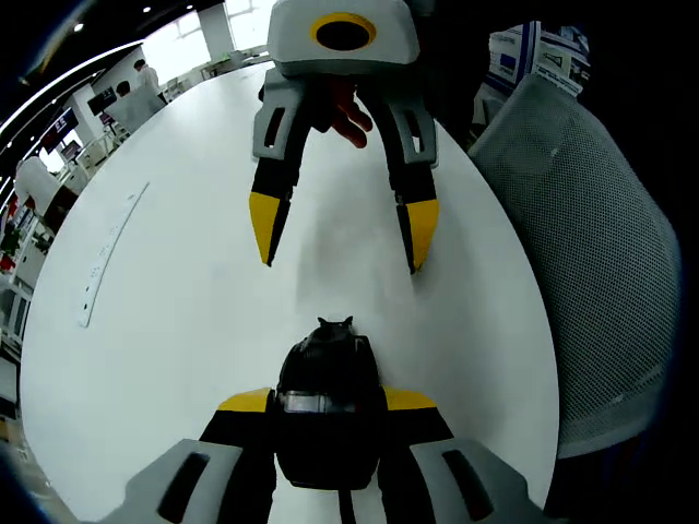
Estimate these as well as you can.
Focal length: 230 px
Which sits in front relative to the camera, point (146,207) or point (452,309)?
Point (452,309)
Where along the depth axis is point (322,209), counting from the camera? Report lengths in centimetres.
23.9 cm
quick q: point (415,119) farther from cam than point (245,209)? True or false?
False
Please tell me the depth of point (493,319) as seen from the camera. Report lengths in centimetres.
17.1 cm
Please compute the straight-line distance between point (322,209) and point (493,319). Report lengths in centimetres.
20.2 cm
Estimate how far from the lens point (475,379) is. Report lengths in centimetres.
14.9 cm
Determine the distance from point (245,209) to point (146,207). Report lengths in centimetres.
22.4 cm
